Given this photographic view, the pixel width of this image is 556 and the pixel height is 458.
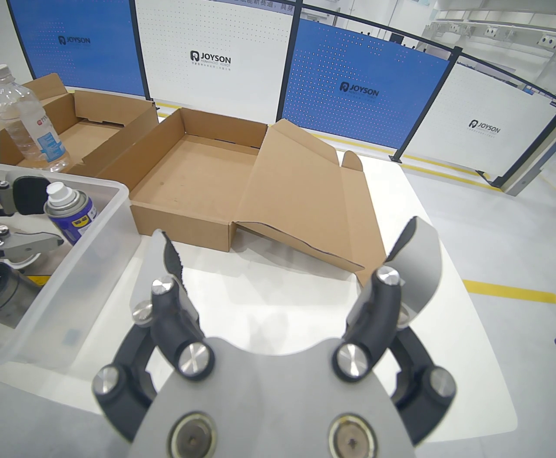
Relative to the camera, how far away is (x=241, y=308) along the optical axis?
266 millimetres

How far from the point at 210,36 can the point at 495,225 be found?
10.111 feet

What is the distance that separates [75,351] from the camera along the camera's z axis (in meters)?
0.198

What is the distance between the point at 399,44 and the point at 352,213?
211.7 cm

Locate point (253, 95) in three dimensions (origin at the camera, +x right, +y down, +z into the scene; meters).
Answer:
(-0.244, -1.278, 2.103)

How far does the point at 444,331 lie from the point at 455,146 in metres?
2.694

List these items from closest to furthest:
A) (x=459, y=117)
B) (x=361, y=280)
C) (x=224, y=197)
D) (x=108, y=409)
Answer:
(x=108, y=409)
(x=361, y=280)
(x=224, y=197)
(x=459, y=117)

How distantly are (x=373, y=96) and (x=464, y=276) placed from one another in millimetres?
1723

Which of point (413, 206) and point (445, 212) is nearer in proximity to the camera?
point (413, 206)

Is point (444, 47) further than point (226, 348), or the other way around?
point (444, 47)

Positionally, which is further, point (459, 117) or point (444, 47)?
point (459, 117)

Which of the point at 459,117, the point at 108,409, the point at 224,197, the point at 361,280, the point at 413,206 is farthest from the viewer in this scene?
the point at 459,117

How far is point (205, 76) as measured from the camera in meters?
2.013

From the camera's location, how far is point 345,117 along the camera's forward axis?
2.145 metres

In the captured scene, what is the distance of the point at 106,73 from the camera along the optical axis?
6.745 ft

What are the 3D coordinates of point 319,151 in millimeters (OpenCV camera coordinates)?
(103, -164, 499)

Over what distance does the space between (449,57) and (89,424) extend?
107.83 inches

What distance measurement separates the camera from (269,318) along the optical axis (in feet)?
0.865

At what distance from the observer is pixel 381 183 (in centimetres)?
51.5

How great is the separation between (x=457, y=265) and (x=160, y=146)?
1.826m

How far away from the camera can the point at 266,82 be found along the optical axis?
6.578 ft

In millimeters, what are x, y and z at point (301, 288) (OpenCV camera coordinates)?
(36, 98, 297)

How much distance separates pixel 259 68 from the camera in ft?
6.305
